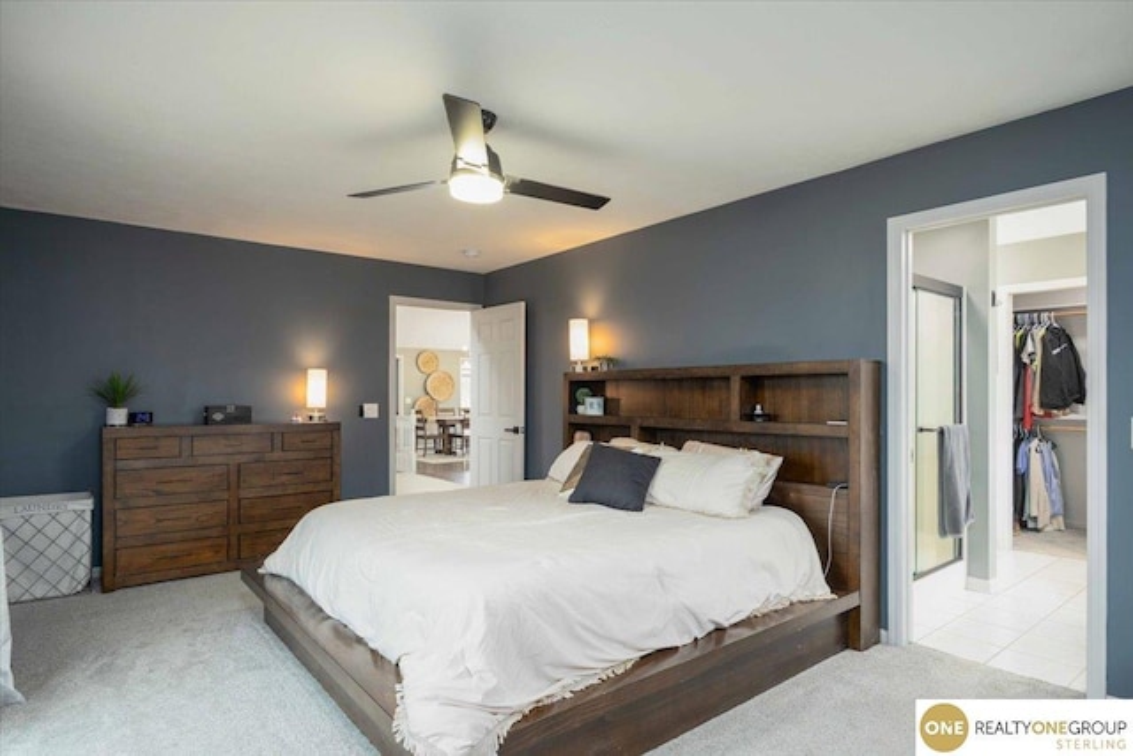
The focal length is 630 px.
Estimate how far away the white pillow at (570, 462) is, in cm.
416.0
